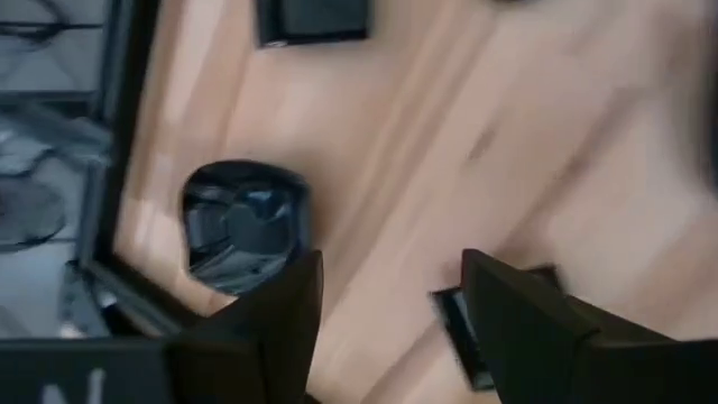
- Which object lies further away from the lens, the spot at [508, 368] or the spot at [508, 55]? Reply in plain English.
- The spot at [508, 55] sits farther back.
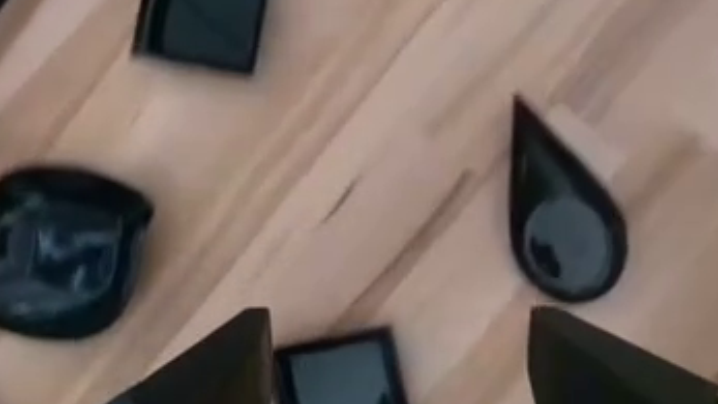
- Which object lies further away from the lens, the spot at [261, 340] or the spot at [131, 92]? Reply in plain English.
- The spot at [131, 92] sits farther back.
